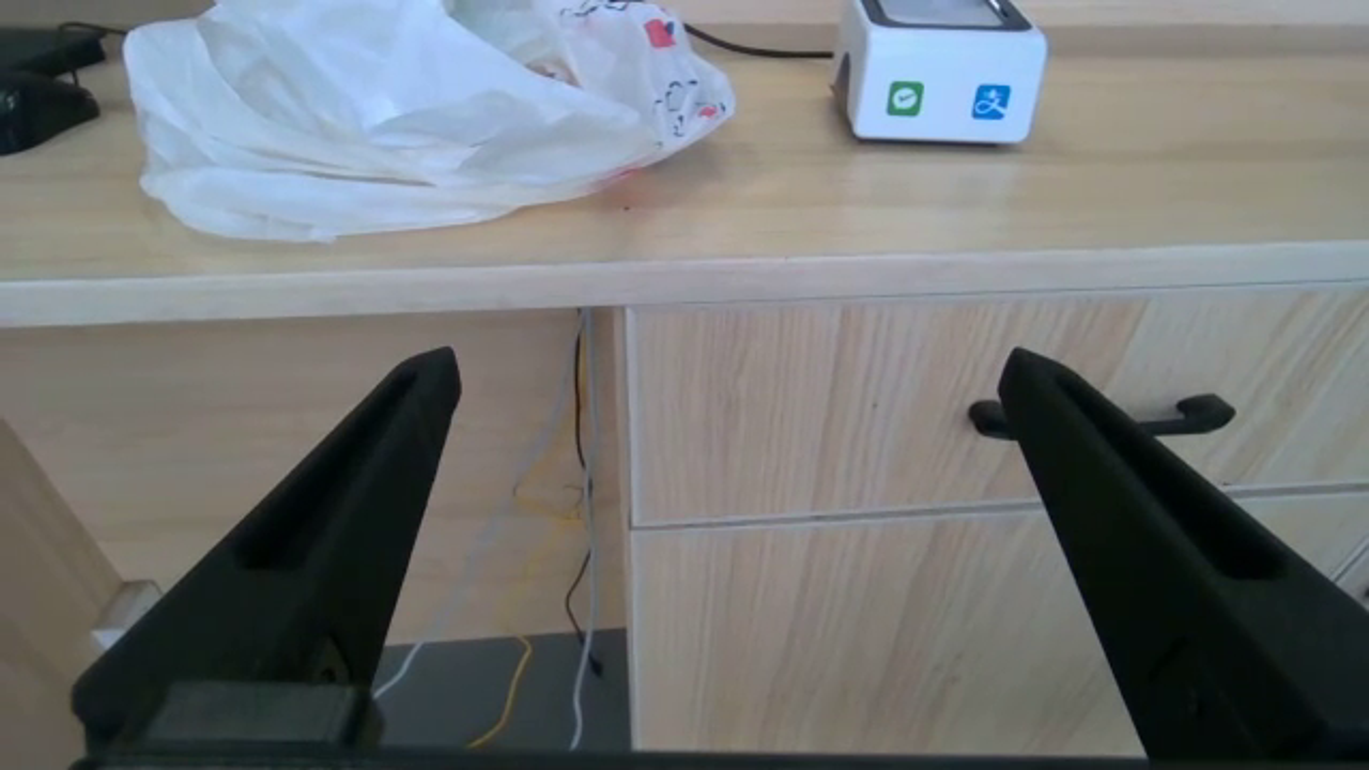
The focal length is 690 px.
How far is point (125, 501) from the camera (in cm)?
97.5
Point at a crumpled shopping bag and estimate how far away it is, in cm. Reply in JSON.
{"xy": [407, 118], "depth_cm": 23.8}
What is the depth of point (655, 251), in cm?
29.5
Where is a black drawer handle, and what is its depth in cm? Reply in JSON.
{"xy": [1201, 407], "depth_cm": 34.9}
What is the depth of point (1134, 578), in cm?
9.0
